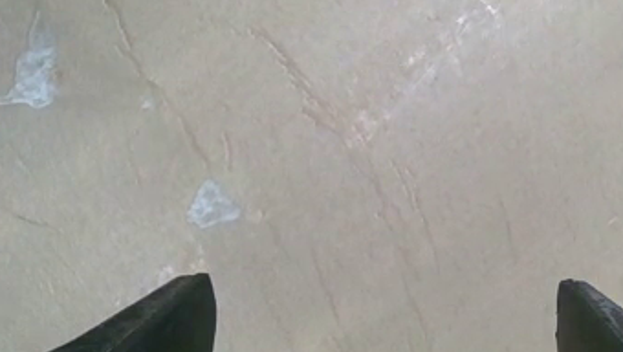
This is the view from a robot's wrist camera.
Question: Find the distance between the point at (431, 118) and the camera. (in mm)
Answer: It's about 291 millimetres away.

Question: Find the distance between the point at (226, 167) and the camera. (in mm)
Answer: It's about 280 millimetres away.

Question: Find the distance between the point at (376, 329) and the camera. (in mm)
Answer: It's about 313 millimetres away.

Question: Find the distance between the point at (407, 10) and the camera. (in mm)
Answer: It's about 276 millimetres away.

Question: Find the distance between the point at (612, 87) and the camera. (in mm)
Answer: It's about 305 millimetres away.

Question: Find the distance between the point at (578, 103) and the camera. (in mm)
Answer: It's about 303 millimetres away.

